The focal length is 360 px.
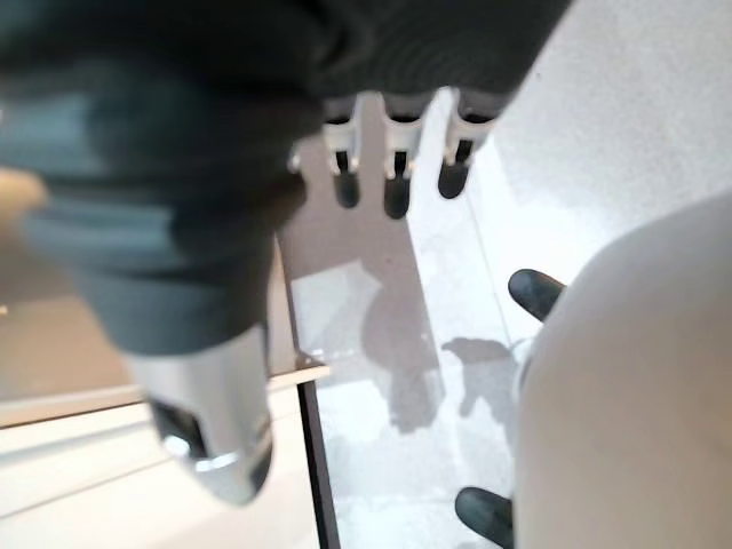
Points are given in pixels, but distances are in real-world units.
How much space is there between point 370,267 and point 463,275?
0.537ft

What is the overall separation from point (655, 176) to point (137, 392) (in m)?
0.724

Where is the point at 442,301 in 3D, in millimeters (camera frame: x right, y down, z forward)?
(159, 16, 616)

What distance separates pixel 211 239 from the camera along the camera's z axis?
0.058 meters

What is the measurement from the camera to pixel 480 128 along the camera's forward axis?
0.466 feet

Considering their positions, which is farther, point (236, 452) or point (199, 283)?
point (236, 452)

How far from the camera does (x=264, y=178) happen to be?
6.0 cm

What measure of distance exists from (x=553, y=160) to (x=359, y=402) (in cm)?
51.3

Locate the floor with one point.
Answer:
[378,344]

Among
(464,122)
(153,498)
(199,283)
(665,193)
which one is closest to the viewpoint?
(199,283)

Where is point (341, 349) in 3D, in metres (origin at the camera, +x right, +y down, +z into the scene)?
(-0.014, 0.107, 0.671)

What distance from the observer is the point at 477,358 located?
0.593 metres

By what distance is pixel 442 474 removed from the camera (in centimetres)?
60.3

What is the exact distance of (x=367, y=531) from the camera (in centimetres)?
63.7

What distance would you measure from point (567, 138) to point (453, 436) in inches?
19.96

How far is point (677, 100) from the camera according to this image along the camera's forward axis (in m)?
0.514

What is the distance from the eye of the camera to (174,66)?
0.045 m

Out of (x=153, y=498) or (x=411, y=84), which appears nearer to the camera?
(x=411, y=84)
